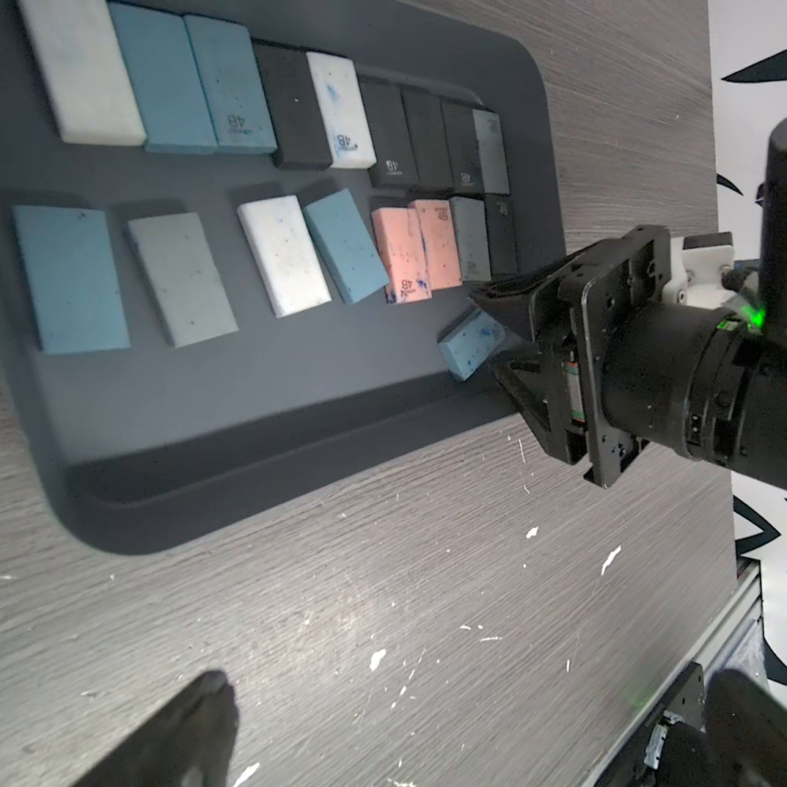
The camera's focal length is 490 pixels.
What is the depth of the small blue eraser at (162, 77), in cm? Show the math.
Physical size ≈ 2.4 cm
Edges: (132, 86), (197, 68)
Size in pixels = √((197 - 132)² + (86 - 68)²) = 67 px
Distance from the camera = focal length × physical size / size in pixels = 490 × 2.4 / 67 = 17.6 cm
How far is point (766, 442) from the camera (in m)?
0.161
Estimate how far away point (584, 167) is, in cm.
39.1
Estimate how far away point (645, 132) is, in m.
0.455
